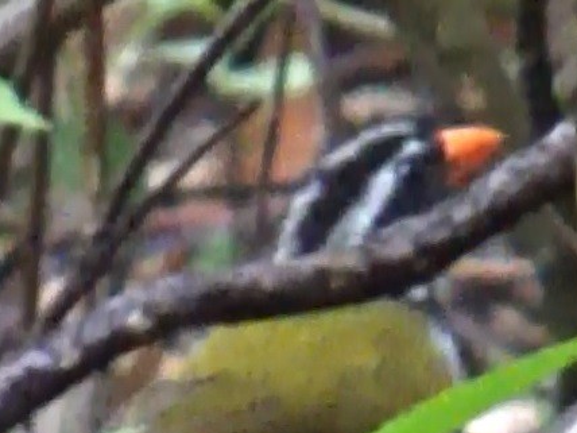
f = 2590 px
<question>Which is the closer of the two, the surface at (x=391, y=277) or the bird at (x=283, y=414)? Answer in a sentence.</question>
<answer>It's the surface at (x=391, y=277).</answer>
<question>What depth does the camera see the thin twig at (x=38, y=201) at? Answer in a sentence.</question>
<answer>Its depth is about 63.2 centimeters.</answer>
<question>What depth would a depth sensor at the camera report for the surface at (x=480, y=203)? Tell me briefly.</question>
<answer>About 52.3 centimeters from the camera.</answer>
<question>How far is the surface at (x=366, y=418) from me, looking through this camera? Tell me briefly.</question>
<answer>65.2 centimeters.</answer>
